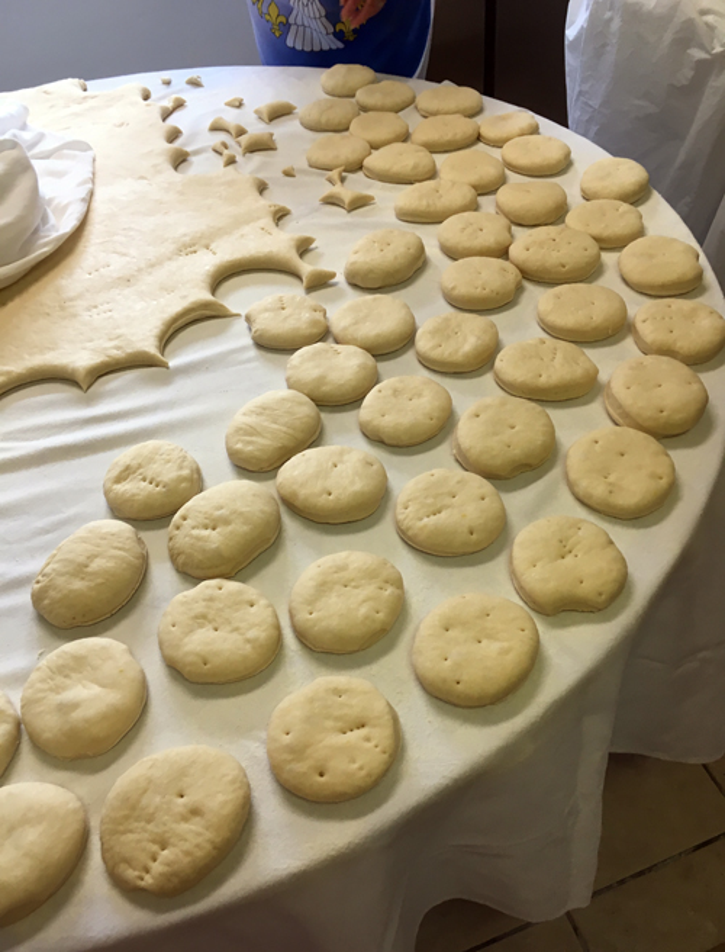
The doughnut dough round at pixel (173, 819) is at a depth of 0.502 m.
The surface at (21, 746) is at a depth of 0.549 m.
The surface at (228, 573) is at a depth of 0.616 m.
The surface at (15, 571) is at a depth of 0.636 m.
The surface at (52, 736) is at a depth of 0.537 m.
